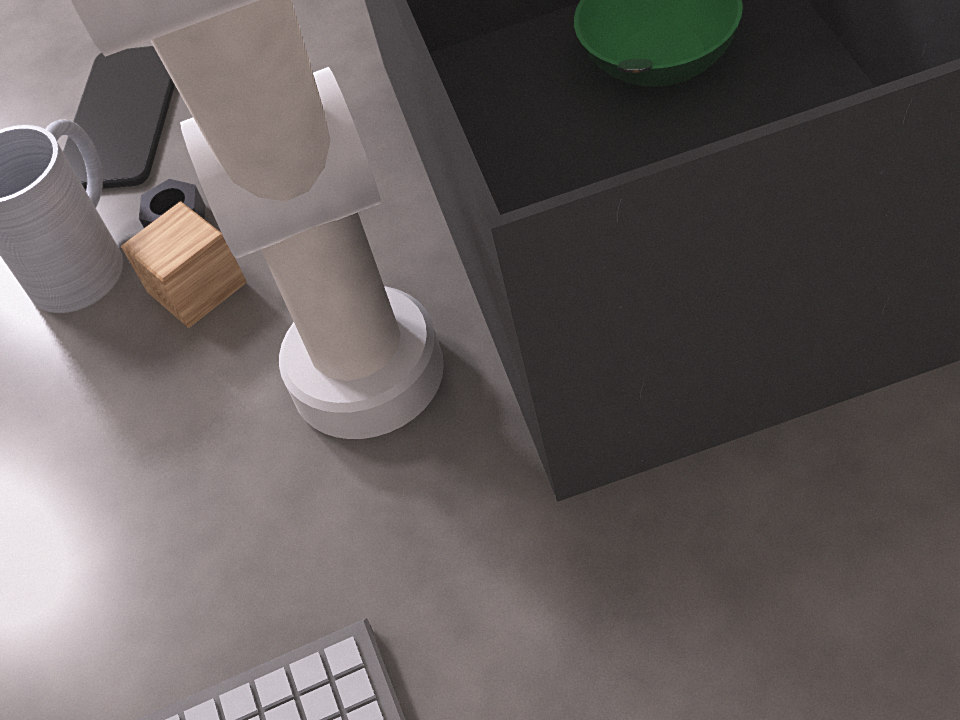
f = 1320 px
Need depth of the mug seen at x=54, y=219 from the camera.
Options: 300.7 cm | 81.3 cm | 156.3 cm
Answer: 81.3 cm
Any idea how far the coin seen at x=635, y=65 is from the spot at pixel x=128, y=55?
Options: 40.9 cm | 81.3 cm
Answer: 40.9 cm
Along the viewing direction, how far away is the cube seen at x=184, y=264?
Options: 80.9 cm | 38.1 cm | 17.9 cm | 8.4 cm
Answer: 80.9 cm
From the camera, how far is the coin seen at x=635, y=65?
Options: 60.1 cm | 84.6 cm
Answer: 84.6 cm
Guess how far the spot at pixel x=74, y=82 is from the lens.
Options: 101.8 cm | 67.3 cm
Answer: 101.8 cm
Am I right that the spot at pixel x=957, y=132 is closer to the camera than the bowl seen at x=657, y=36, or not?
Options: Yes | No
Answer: Yes
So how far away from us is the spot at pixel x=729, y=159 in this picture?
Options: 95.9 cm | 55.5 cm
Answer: 55.5 cm
